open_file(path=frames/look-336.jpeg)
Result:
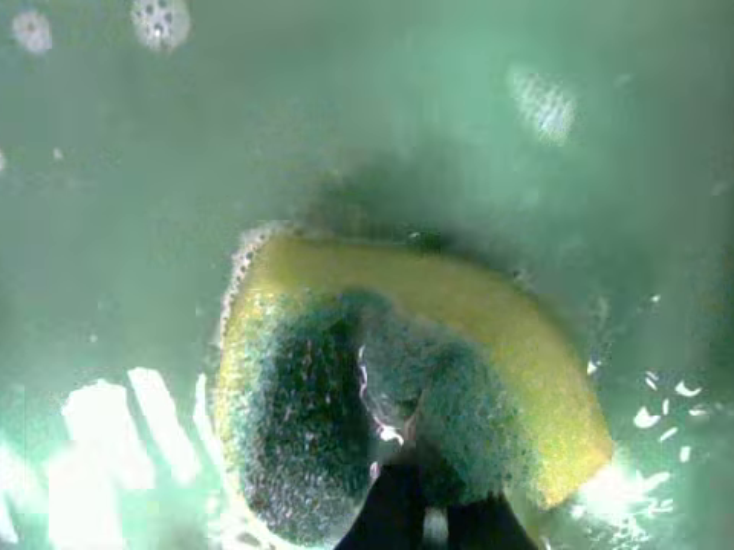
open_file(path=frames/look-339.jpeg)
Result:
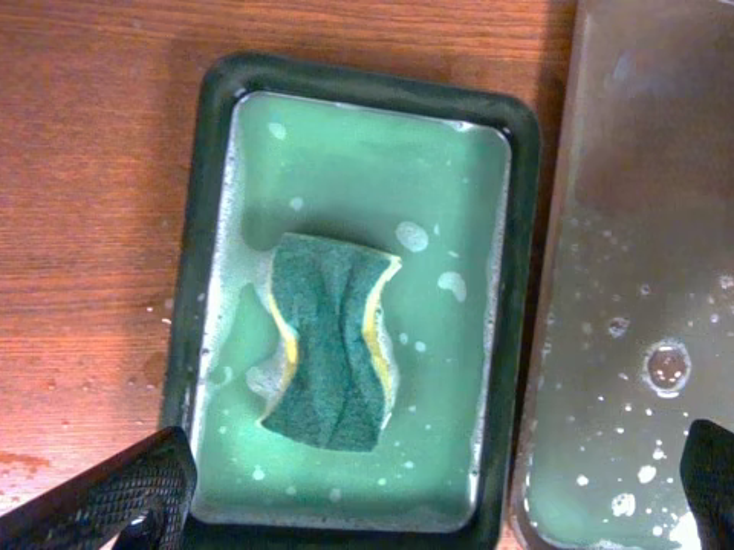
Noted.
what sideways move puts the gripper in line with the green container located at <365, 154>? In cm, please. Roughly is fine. 5 cm to the left
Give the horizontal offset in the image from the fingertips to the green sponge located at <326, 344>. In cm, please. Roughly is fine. 6 cm to the left
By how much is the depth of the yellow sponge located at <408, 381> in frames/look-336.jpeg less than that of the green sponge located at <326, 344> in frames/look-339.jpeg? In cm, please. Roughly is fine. 19 cm
